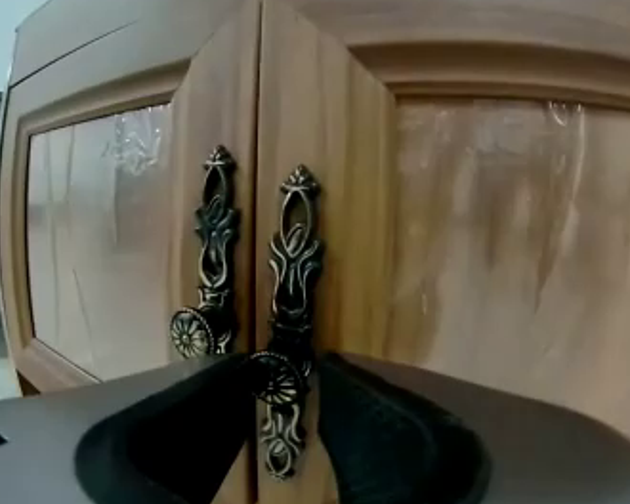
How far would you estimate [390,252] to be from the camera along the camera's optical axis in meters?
0.100

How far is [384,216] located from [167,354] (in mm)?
128

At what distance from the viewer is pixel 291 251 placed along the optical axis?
0.382 ft

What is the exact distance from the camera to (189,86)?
0.356 feet

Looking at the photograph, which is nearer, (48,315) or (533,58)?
(533,58)

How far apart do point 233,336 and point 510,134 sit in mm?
137

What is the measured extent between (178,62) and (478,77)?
0.129 meters

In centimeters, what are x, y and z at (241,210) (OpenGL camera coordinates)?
(-2.9, 1.6, -10.9)

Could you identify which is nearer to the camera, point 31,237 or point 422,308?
point 422,308

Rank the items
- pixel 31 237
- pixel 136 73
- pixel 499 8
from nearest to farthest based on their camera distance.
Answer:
pixel 499 8 → pixel 136 73 → pixel 31 237

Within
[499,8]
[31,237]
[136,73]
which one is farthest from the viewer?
[31,237]

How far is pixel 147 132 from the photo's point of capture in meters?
0.123

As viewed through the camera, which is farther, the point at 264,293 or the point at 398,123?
the point at 264,293

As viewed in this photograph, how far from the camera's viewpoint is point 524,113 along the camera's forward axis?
0.082 meters

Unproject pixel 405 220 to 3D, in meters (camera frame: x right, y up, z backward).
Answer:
(0.032, 0.011, -0.098)

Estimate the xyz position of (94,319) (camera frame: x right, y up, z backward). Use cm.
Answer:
(-14.0, -4.8, -15.6)

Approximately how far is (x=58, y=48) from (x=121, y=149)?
0.127m

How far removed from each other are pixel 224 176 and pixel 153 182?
4.9 centimetres

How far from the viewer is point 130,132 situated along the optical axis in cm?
12.6

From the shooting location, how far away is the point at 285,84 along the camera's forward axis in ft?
0.317

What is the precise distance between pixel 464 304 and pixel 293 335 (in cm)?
6.8

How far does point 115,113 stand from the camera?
0.418 ft

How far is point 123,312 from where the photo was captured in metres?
0.145
